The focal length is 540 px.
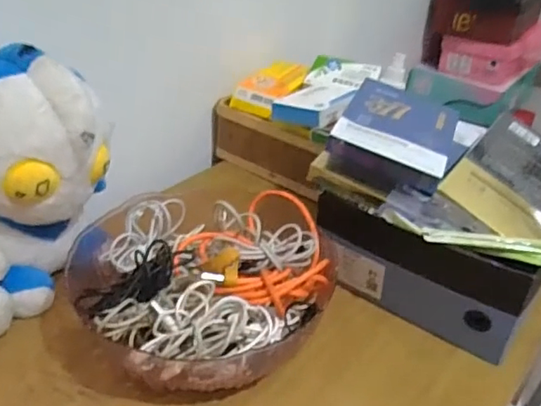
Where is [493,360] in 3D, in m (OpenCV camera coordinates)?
(0.215, 0.152, 0.522)

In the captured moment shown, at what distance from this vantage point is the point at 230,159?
85.9 cm

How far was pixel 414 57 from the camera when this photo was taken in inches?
51.58

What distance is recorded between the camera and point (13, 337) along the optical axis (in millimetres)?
529

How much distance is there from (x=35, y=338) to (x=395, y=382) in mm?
350

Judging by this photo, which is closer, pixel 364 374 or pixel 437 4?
pixel 364 374

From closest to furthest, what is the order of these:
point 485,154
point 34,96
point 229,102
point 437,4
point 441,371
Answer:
point 34,96 → point 441,371 → point 485,154 → point 229,102 → point 437,4

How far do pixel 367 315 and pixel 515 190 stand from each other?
201 mm

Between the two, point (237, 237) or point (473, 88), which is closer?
point (237, 237)

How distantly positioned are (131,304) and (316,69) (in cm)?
49.5

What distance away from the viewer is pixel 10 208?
1.610ft

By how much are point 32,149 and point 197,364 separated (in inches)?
9.20

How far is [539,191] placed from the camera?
1.880ft

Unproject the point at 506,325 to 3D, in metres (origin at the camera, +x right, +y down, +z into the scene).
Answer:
(0.219, 0.114, 0.502)

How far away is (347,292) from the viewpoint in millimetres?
603

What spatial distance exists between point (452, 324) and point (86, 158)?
15.36 inches

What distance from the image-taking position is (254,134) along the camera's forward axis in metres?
0.784

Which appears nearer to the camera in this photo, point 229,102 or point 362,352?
point 362,352

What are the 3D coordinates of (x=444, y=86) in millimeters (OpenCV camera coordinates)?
(411, -275, 1286)

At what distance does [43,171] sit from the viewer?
47.8cm

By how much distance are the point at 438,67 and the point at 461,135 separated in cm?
72.2

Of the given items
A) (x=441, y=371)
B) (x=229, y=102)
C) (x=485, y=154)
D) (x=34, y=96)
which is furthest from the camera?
(x=229, y=102)

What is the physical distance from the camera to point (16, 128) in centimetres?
45.9
